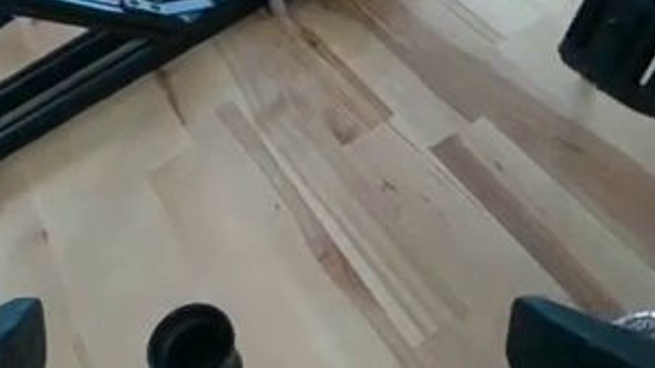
> Find the distance between point x=224, y=189 and point x=171, y=301. Report lengths in centimetres.
9.2 centimetres
> Give an estimate of the distance between point x=331, y=49 and point x=309, y=158. Report lengths in centimetres.
10.9 centimetres
> Is point x=224, y=189 nearer to the point the photo was taken from than point x=165, y=84? Write 1 for yes and 0 for no.
1
> please estimate depth for point x=171, y=301
Report lengths in centimetres.
46.1 centimetres
> Report the point-to-point distance between point x=31, y=14 and point x=176, y=187. Report lengths in centimetres.
17.3 centimetres
